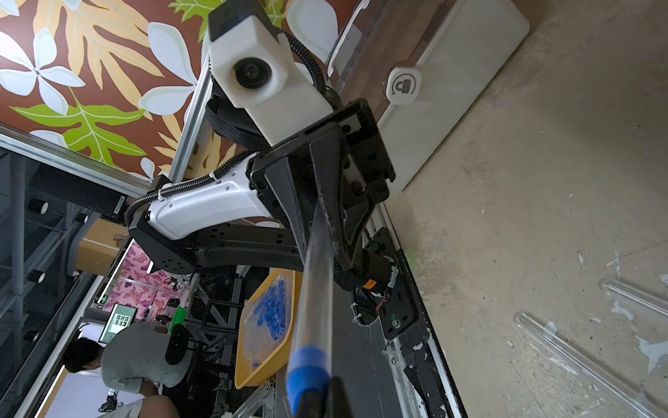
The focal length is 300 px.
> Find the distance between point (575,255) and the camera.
About 31.3 centimetres from the camera.
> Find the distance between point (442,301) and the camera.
About 43.0 centimetres from the camera.
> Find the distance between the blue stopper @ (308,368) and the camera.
About 9.2 centimetres from the camera.
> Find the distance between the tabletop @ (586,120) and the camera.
About 35.5 centimetres from the camera.
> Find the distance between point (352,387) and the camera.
About 51.5 centimetres from the camera.
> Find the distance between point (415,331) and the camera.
About 44.7 centimetres from the camera.
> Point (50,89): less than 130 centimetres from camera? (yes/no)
yes
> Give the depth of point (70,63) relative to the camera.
54.1 centimetres.
